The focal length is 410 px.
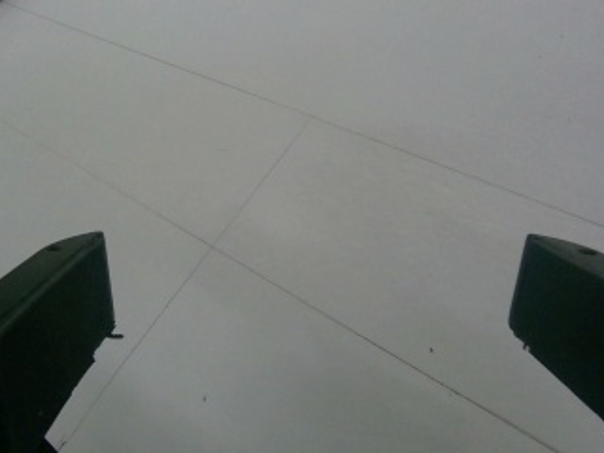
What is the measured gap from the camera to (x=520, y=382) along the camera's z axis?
0.523 ft

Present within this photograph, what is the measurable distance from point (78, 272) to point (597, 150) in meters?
0.224

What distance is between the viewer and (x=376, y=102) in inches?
9.14

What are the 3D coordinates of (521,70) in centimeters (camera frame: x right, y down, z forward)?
(11.8, -8.4, 23.0)

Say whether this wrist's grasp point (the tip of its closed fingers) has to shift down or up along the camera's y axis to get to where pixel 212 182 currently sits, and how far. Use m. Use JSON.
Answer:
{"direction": "up", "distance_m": 0.031}

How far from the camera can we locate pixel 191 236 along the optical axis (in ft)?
0.679

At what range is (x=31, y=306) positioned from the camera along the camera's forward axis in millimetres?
62

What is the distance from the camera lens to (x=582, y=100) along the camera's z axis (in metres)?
0.215

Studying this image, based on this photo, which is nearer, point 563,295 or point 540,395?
point 563,295

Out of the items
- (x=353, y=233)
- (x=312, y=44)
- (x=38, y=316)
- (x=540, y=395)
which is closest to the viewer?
(x=38, y=316)

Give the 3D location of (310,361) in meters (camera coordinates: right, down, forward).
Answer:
(0.003, 0.056, 0.172)

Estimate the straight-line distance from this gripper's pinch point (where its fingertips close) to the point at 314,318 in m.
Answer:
0.075

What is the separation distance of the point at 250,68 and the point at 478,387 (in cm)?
21.4

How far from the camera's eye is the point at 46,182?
0.777ft

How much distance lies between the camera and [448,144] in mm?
214

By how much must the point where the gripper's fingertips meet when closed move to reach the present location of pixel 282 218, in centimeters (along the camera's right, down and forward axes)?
(-1.0, -1.1, 9.3)

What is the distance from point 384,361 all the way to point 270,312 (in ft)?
0.170

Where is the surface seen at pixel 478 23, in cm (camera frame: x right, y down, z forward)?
(10.4, -12.1, 25.1)

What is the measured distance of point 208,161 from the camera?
0.228m

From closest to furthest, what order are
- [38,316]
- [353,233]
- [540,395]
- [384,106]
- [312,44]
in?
1. [38,316]
2. [540,395]
3. [353,233]
4. [384,106]
5. [312,44]

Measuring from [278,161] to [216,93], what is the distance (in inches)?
2.76

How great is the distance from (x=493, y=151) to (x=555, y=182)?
0.030 metres

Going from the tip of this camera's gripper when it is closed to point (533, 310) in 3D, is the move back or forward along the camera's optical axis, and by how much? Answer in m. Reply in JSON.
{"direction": "back", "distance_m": 0.024}

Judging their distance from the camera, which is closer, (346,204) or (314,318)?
(314,318)

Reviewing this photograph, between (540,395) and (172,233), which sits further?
(172,233)

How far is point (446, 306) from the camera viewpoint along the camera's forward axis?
0.576 ft

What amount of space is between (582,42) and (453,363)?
0.192m
